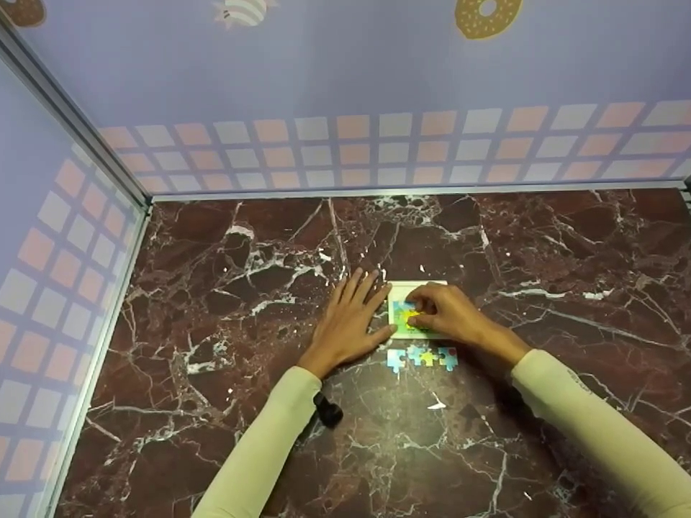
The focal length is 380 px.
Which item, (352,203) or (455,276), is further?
(352,203)

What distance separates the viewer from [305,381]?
55.9 cm

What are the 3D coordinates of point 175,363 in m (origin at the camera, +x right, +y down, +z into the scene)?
(-0.305, 0.188, 0.662)

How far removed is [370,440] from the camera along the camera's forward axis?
0.59 m

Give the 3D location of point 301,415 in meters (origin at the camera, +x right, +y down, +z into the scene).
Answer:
(-0.065, 0.230, 0.546)

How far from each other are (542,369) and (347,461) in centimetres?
31.4

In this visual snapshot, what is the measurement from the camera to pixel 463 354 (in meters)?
0.65

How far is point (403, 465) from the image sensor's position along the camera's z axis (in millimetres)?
570

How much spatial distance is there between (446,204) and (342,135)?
0.26 metres

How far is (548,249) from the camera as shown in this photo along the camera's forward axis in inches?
29.03

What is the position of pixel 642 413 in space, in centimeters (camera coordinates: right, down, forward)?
(45.2, 23.6, 58.9)

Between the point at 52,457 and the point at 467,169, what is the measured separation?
3.123 feet

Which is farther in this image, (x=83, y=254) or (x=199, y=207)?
(x=199, y=207)

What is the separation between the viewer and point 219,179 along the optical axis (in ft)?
2.77

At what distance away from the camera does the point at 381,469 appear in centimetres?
57.0

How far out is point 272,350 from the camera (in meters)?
0.67

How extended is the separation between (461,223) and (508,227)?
3.62 inches

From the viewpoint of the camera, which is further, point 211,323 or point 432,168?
point 432,168

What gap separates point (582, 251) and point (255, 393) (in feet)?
2.14

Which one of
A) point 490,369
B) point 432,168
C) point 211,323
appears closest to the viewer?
point 490,369

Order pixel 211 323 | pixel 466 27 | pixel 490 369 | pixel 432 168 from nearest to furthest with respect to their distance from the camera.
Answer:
pixel 466 27 → pixel 490 369 → pixel 211 323 → pixel 432 168

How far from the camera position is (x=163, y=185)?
0.87 m

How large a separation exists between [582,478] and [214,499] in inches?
20.23
